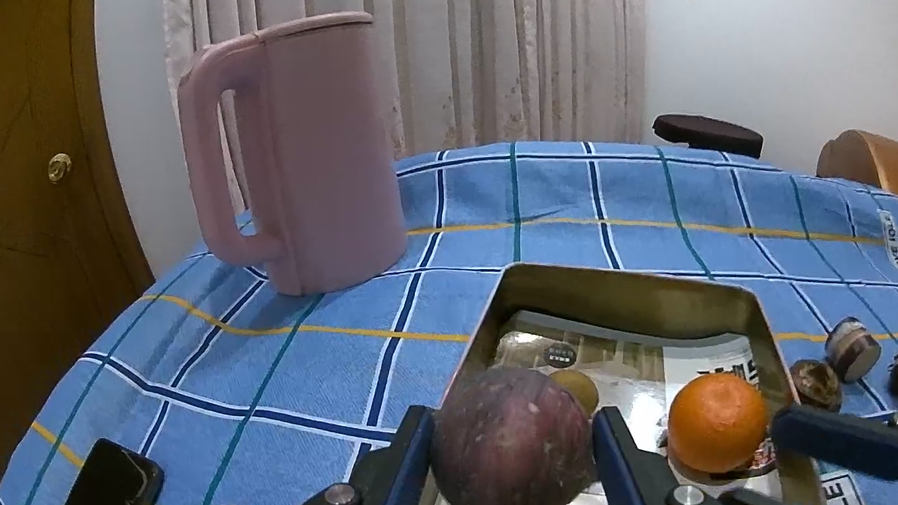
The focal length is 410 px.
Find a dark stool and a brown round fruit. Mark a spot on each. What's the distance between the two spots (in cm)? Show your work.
Dark stool: pixel (706, 134), depth ≈ 174.5 cm
Brown round fruit: pixel (511, 439), depth ≈ 9.7 cm
Difference across the image ≈ 135.3 cm
Depth difference = 174.5 - 9.7 = 164.8 cm
Total distance = sqrt(difference across the image^2 + depth difference^2) = sqrt(135.3^2 + 164.8^2) = 213.2 cm
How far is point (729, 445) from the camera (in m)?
0.146
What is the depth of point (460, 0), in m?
0.993
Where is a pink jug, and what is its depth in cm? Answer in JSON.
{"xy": [315, 149], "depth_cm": 25.1}
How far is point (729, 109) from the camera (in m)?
2.060
